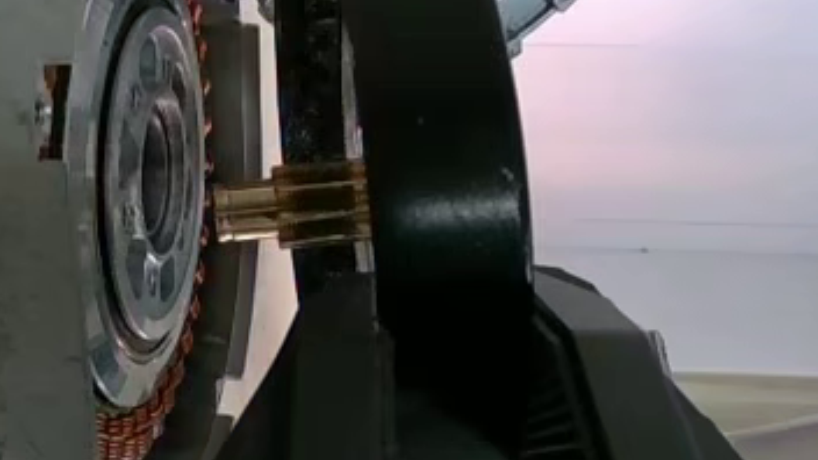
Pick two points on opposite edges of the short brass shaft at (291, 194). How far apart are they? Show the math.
True size ≈ 1.1 cm
Edges: (289, 165), (295, 246)
Apparent size = √((295 − 289)² + (246 − 165)²) = 81 px
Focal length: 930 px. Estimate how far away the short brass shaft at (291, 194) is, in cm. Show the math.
Depth = focal length × true size / apparent size = 930 × 1.1 / 81 = 12.6 cm
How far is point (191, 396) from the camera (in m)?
0.14
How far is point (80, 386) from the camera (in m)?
0.07
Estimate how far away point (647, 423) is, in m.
0.07
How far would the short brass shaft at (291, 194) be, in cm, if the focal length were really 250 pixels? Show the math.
Depth = focal length × true size / apparent size = 250 × 1.1 / 81 = 3.4 cm
